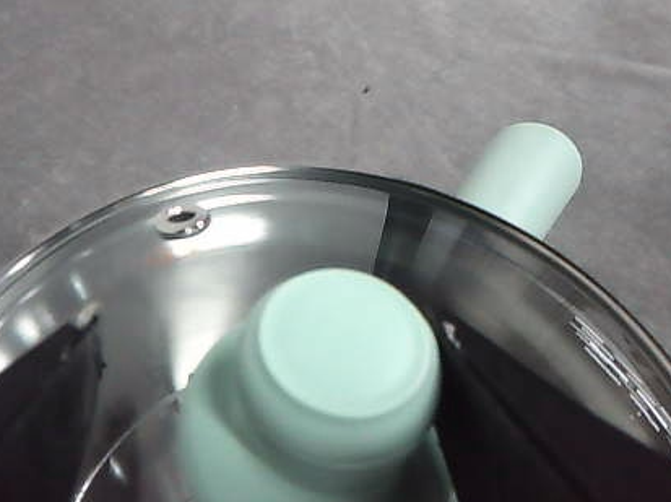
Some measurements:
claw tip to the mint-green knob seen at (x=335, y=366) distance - 1.9 centimeters
